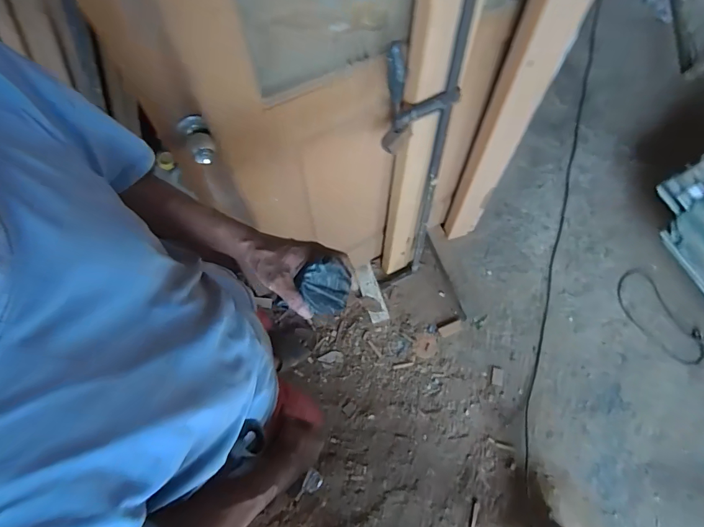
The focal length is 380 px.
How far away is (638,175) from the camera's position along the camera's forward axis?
68.48 inches

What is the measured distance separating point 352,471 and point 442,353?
52.1 centimetres

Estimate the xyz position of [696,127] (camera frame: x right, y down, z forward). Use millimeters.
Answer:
(1541, -610, 1720)

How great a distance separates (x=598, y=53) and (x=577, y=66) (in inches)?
6.82

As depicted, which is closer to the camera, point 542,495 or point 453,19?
point 453,19

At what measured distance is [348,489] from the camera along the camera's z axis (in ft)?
4.131

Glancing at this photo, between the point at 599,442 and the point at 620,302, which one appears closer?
the point at 599,442

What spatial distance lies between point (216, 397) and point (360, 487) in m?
1.101

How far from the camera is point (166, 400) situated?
281 millimetres

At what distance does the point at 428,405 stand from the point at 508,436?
305 mm

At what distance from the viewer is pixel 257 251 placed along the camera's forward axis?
0.493 meters

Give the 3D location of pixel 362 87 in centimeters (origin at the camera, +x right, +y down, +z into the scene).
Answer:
(2.1, -36.1, 78.5)

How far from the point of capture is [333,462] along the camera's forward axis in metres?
1.280

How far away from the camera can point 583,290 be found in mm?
1602

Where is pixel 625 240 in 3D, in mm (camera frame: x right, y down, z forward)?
(1165, -99, 1637)

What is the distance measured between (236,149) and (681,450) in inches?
70.83

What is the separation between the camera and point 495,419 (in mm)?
1400

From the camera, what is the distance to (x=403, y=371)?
1.419m

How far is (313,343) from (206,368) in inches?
41.70

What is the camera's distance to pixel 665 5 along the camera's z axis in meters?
2.010

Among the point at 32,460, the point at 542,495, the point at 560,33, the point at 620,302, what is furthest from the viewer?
the point at 620,302

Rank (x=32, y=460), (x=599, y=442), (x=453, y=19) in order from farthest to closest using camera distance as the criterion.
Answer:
(x=599, y=442)
(x=453, y=19)
(x=32, y=460)
